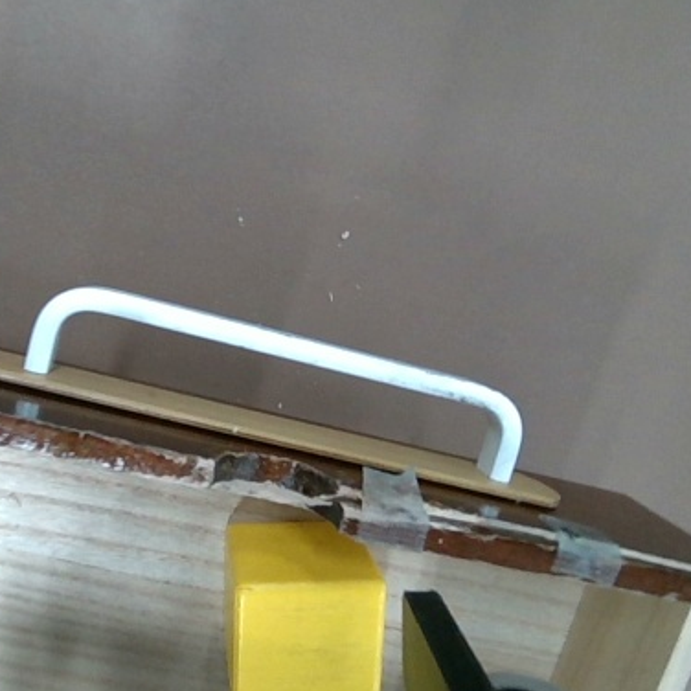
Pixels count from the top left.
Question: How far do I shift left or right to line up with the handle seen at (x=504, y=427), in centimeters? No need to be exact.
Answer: Around 10 cm right.

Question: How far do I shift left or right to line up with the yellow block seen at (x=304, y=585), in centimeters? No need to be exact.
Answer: Around 3 cm right.

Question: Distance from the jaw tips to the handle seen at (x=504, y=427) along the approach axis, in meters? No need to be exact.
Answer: 0.08 m more.

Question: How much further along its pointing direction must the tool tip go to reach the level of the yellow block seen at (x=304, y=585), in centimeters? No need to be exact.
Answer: About 5 cm along the axis.

